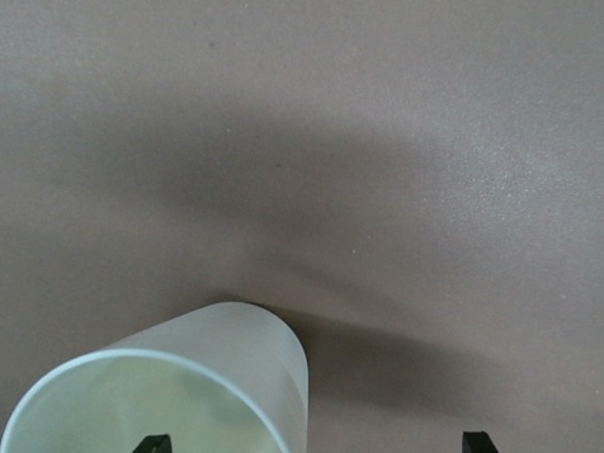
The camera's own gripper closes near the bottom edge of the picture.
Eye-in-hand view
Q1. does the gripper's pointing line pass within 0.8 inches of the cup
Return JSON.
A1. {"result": false}

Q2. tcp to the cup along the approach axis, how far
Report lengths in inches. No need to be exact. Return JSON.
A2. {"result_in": 1}

